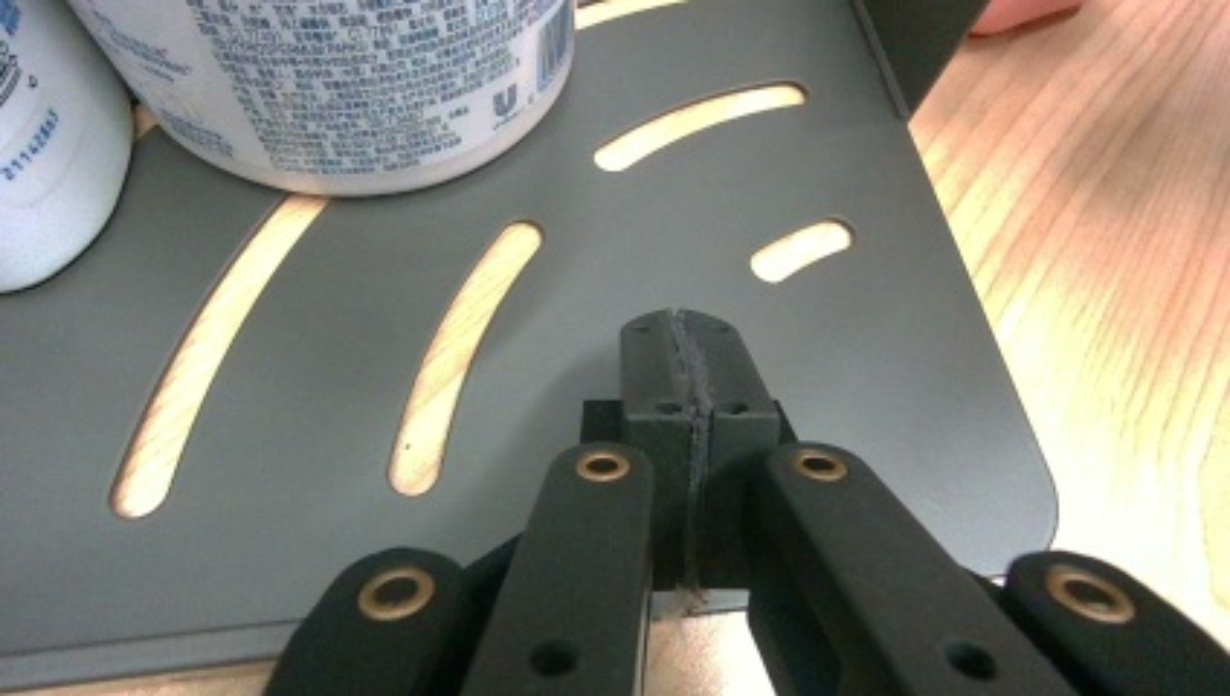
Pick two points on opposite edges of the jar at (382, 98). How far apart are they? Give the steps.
True size ≈ 7.4 cm
Opposite edges: (143, 98), (555, 98)
Apparent size = 555 − 143 = 412 px
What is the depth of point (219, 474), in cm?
9.8
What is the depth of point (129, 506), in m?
0.095
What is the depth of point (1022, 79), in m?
0.164
